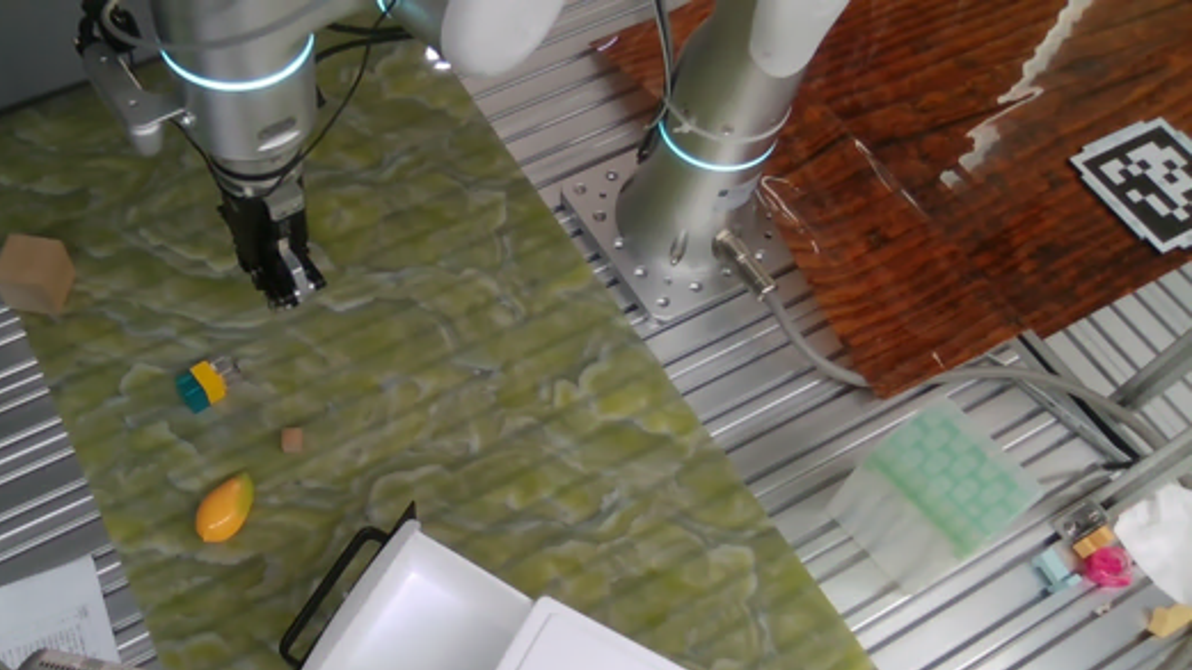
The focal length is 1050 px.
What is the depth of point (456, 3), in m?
0.614
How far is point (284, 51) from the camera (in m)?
0.669
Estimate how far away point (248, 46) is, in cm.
64.8
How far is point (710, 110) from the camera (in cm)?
102.2
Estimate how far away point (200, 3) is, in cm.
61.6
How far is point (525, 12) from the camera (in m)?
0.632
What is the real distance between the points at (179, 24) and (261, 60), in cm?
5.4
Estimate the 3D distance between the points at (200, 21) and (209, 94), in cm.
7.0
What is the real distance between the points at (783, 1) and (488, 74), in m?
0.353
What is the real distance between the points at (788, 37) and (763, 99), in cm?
8.3
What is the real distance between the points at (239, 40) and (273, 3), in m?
0.031
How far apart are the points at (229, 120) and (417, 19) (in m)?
0.148
